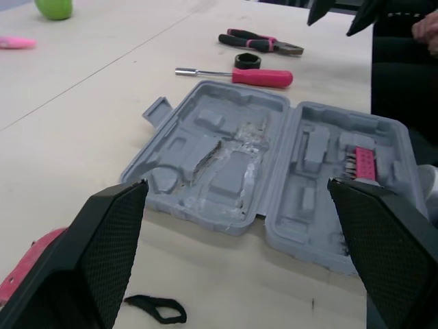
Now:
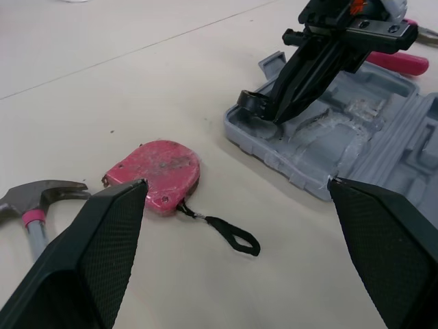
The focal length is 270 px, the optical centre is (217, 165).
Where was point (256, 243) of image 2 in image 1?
[182, 309]
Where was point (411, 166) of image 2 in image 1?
[300, 175]
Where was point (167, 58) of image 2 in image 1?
[46, 126]
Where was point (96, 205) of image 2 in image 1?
on the gripper
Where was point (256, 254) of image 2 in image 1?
[184, 321]
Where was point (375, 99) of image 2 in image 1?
[258, 119]
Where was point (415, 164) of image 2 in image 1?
[302, 172]
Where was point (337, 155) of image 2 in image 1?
[237, 186]
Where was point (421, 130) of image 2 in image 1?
[299, 140]
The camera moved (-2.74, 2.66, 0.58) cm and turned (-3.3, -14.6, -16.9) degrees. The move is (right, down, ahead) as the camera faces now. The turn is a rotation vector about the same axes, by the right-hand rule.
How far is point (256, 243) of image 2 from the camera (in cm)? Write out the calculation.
In image 1: (182, 309)
Lens distortion: small
With the camera's turn undone = (182, 309) rotated by (3.3, 14.6, 16.9) degrees = (214, 282)
Shift in x = 214 - 256 = -42 px
Pixels from centre = 214 - 217 = -3 px
Depth = (focal length × move right - pixels from centre × move ahead) / shift = (270 × (-2.74) - (-3) × 0.58) / (-42) = (-739.8 - (-1.74)) / (-42) = -738.06 / (-42) = 17.6 cm
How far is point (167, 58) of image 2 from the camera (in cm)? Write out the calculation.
In image 1: (46, 126)
Lens distortion: small
With the camera's turn undone = (46, 126) rotated by (3.3, 14.6, 16.9) degrees = (146, 81)
Shift in y = 81 - 58 = 23 px
Pixels from centre = 81 - 165 = -84 px
Depth = (focal length × move down - pixels from centre × move ahead) / shift = (270 × 2.66 - (-84) × 0.58) / 23 = (718.2 - (-48.72)) / 23 = 766.92 / 23 = 33.3 cm
